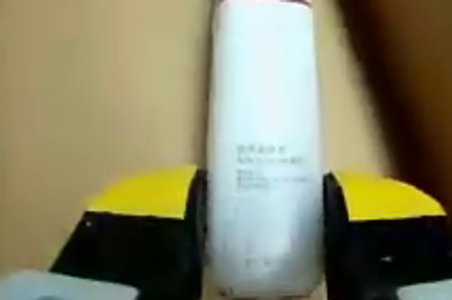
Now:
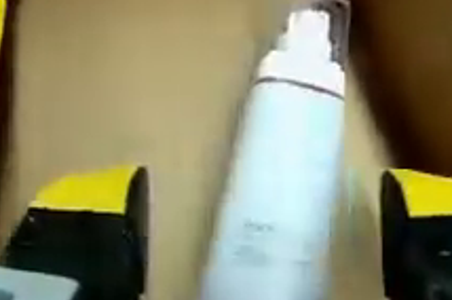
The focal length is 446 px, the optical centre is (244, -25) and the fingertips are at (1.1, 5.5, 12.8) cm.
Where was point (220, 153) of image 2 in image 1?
[196, 63]
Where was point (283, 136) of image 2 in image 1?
[262, 53]
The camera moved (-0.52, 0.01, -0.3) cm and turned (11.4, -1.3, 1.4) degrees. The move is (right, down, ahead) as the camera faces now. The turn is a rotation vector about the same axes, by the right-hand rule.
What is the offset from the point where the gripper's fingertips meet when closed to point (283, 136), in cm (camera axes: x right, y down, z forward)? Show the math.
In image 1: (262, 53)
Lens distortion: too large to triangulate
Estimated depth: about 10.7 cm
Right of the camera: about 1.0 cm
Down from the camera: about 4.1 cm
From the fingertips = (right, down, depth) - fingertips = (1.0, 4.1, 10.7) - (1.1, 5.5, 12.8) = (-0.1, -1.4, -2.1) cm
Between the fingers? maybe
